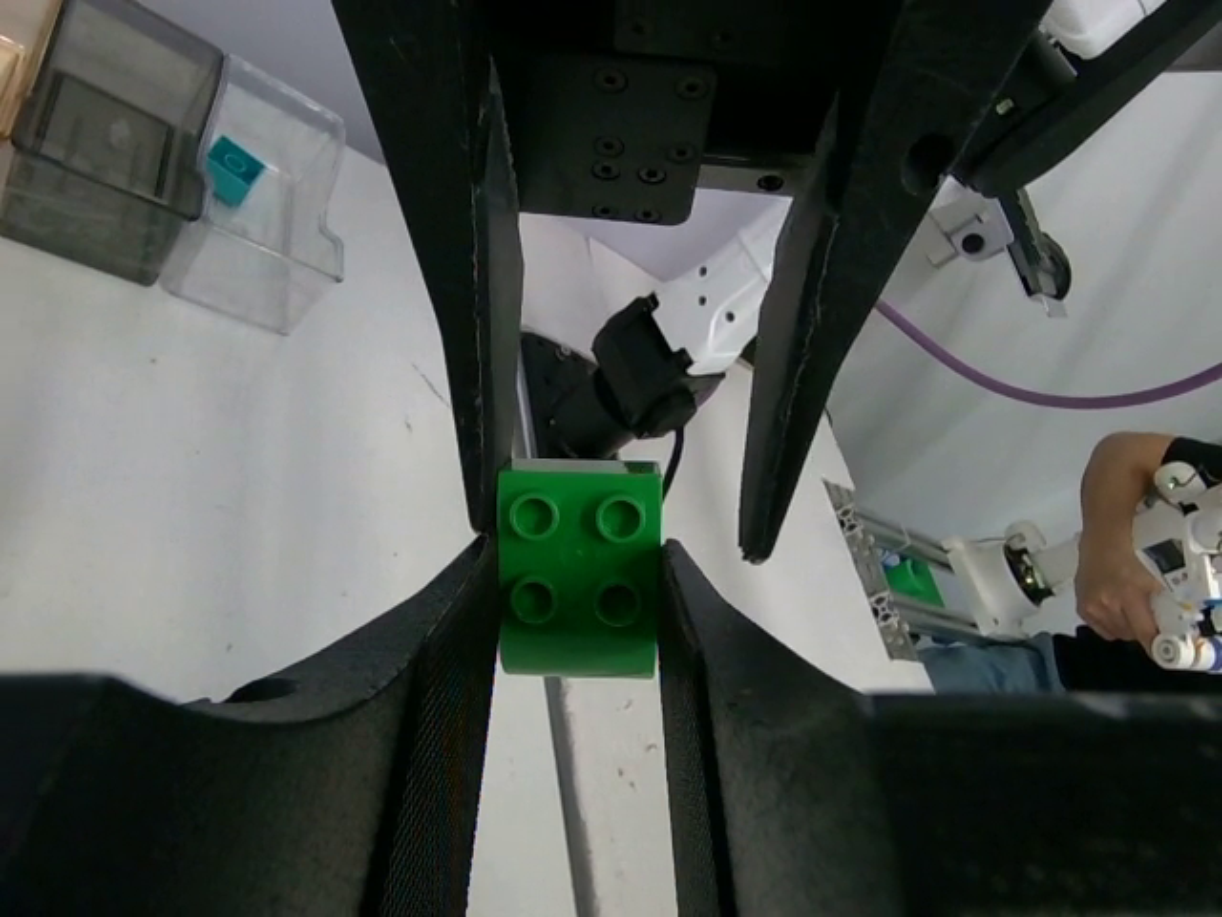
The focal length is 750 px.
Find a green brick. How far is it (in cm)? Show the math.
Position in the image: (577, 602)
Opposite edges: (579, 461), (579, 677)
Apparent span = 677 - 461 = 216 px
True span ≈ 4.3 cm
Distance from the camera = focal length · true span / apparent span = 750 · 4.3 / 216 = 14.9 cm
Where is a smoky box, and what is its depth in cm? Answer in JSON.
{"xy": [115, 125], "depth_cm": 45.8}
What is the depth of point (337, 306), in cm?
51.8
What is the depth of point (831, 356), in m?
0.128
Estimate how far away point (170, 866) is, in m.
0.044
